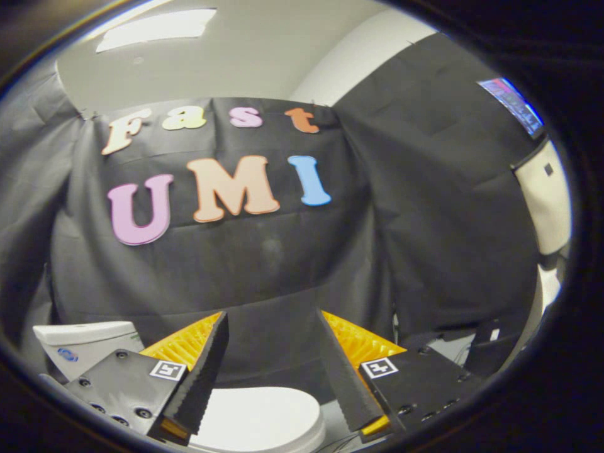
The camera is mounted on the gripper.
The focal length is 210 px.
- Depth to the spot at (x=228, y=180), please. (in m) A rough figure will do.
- Approximately 0.72 m.
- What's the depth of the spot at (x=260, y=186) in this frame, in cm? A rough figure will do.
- Approximately 77 cm.
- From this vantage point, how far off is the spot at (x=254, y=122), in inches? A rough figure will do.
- Approximately 34 in.
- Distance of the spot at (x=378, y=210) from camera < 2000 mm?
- Yes.
